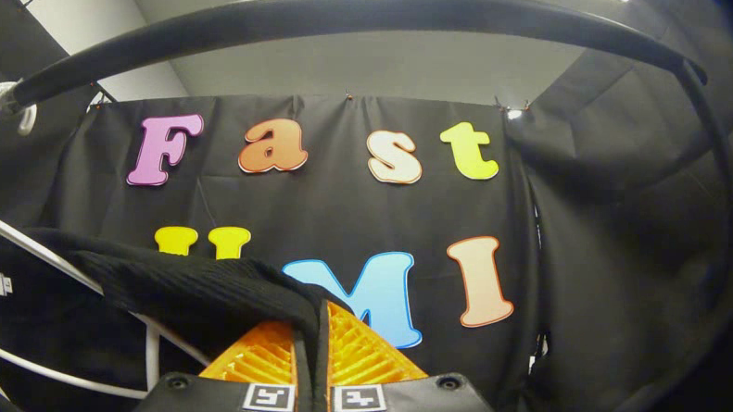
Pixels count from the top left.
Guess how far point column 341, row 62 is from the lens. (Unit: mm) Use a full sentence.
Point column 341, row 62 lies at roughly 2358 millimetres from the camera.
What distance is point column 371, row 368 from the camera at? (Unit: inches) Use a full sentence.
Point column 371, row 368 has a depth from the camera of 3.5 inches.
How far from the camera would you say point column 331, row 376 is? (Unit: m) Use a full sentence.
The depth of point column 331, row 376 is 0.084 metres.
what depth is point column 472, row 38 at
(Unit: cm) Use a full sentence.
Point column 472, row 38 sits 209.0 centimetres from the camera.
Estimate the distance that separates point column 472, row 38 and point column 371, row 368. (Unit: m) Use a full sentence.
The segment joining point column 472, row 38 and point column 371, row 368 has a length of 2.786 metres.
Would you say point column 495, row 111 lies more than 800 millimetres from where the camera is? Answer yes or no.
Yes
